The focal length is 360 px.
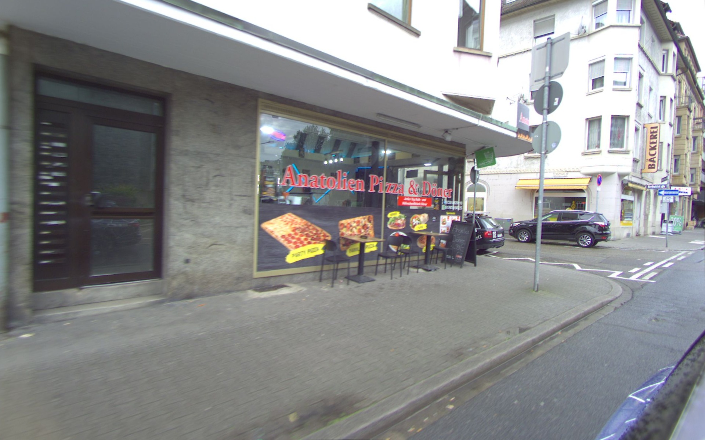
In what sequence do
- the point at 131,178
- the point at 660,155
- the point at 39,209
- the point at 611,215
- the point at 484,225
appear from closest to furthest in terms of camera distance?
the point at 39,209
the point at 131,178
the point at 484,225
the point at 611,215
the point at 660,155

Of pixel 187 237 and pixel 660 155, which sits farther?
pixel 660 155

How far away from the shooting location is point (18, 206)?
3817 millimetres

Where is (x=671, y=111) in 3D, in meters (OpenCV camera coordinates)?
(22.78, -7.08, 25.62)

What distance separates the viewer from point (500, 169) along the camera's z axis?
24.5m

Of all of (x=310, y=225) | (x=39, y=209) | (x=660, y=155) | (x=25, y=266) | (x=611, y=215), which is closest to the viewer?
(x=25, y=266)

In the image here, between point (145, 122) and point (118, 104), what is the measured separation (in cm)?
35

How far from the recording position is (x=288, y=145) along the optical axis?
10900mm

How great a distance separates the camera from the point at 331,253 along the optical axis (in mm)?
6565

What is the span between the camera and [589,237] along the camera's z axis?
1686cm

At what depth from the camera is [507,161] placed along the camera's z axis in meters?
23.6

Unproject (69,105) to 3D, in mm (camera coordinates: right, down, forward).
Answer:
(-3276, -1252, 4288)

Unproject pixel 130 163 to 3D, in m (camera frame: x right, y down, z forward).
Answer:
(-2.89, -0.68, 4.86)

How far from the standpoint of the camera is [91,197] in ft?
14.7

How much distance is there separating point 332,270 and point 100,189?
3.72m

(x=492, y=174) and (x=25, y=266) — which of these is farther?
(x=492, y=174)

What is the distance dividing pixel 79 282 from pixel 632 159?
24118 mm

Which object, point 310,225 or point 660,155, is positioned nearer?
point 310,225

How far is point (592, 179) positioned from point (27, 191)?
2383cm

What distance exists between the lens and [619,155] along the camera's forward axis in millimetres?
19449

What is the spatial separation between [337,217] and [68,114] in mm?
4061

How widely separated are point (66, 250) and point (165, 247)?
42.8 inches

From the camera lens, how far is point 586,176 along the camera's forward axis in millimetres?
20377
